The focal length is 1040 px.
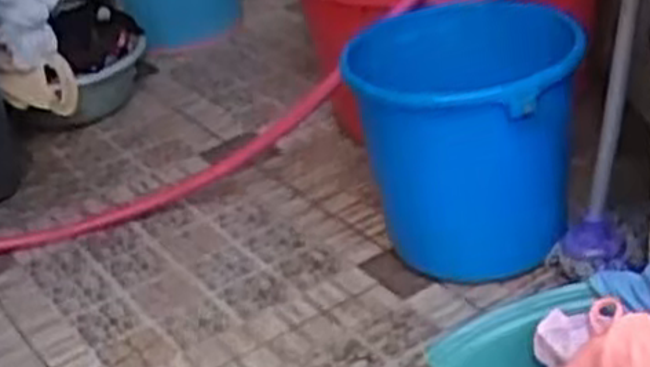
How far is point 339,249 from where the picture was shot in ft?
4.210

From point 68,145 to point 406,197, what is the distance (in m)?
0.806

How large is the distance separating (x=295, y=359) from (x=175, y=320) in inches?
7.00

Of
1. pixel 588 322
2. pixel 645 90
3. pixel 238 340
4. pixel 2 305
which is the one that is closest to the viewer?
pixel 588 322

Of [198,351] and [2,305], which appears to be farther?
[2,305]

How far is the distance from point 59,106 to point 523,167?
0.956 metres

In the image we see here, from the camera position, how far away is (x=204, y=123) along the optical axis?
1.743 meters

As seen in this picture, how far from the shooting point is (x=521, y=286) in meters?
1.163

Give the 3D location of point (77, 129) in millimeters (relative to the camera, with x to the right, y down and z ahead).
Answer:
(-421, -93, 1777)

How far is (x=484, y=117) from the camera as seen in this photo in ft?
3.331

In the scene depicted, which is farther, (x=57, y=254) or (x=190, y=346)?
(x=57, y=254)

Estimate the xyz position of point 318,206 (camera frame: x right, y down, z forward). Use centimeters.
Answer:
(-0.8, 3.1, 140.1)

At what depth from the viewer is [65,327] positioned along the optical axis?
122.9cm

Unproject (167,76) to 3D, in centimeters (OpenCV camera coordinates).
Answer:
(-29.2, -19.8, 192.8)

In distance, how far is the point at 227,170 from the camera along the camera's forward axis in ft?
4.683

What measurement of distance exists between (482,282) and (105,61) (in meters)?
0.900

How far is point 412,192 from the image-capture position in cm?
111.9

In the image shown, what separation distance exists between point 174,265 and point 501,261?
0.437 m

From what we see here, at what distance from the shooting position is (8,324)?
4.128 feet

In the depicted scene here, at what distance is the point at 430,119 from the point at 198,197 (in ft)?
1.738

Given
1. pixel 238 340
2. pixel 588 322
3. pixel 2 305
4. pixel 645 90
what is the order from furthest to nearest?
1. pixel 2 305
2. pixel 238 340
3. pixel 645 90
4. pixel 588 322

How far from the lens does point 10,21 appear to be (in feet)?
5.747

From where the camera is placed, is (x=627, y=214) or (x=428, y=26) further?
(x=428, y=26)
